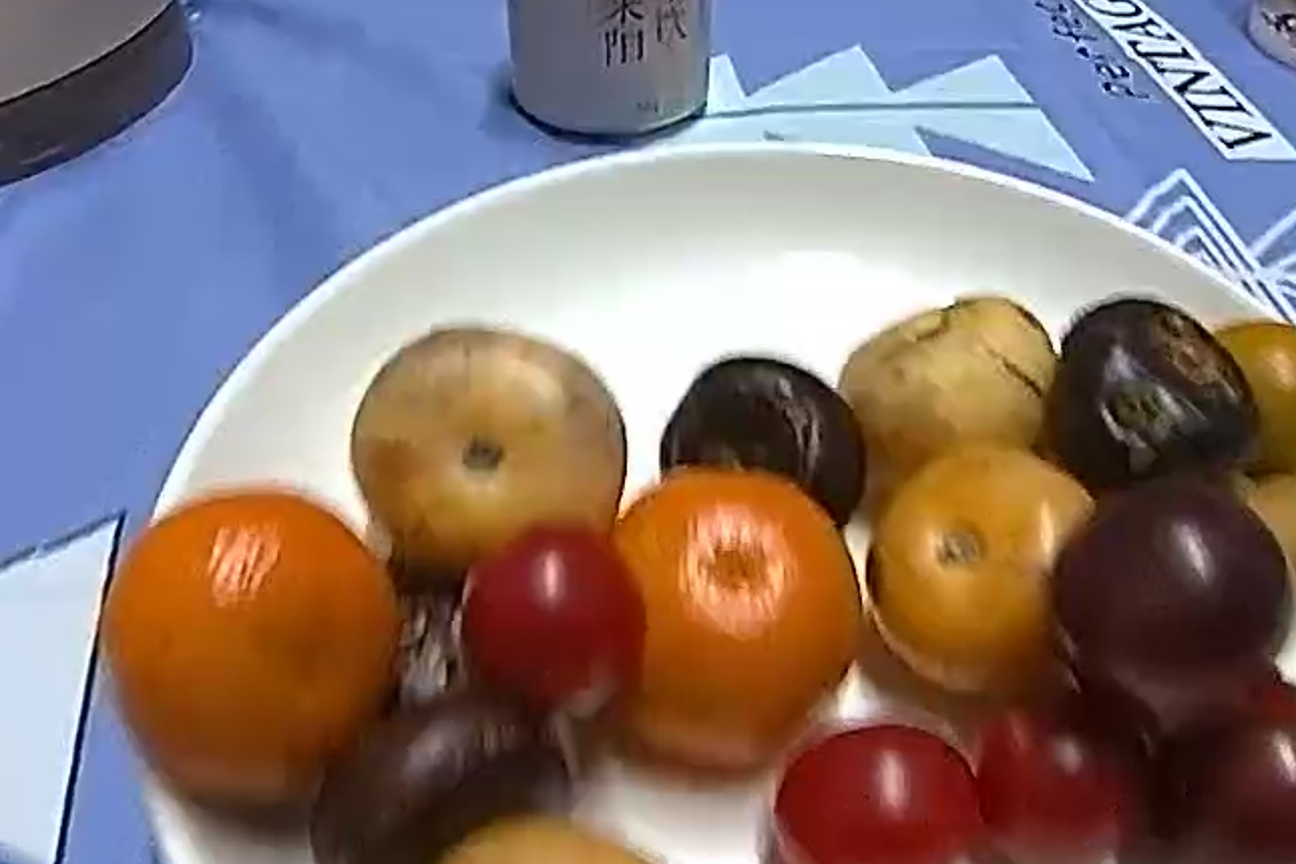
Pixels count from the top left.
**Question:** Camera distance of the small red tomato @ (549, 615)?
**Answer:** That's 17.6 centimeters.

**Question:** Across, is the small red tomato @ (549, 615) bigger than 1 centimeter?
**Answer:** yes

